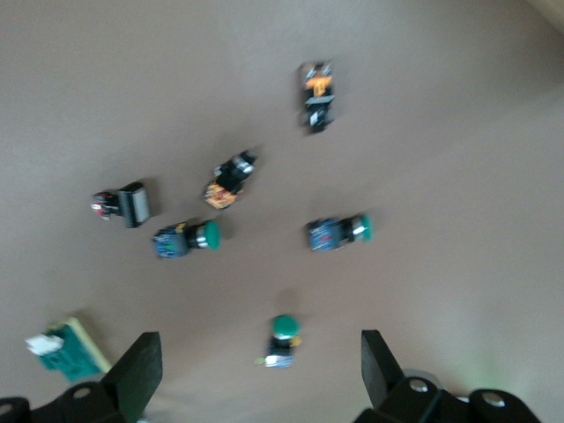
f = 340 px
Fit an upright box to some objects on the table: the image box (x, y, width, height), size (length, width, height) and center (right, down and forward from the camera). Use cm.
- small toy figure: [301, 61, 34, 72], [7.3, 3.3, 3.5], [3.9, -12.9, 38.6] cm
- small toy figure: [91, 182, 60, 46], [6.9, 4.8, 3.2], [-19.7, -0.7, 42.3] cm
- small toy figure: [152, 220, 68, 39], [8.3, 3.8, 3.3], [-12.1, 3.2, 44.2] cm
- small toy figure: [307, 214, 66, 37], [8.1, 3.8, 3.0], [7.5, 2.4, 45.1] cm
- small toy figure: [256, 315, 45, 53], [10.7, 5.1, 3.4], [0.1, 20.6, 51.6] cm

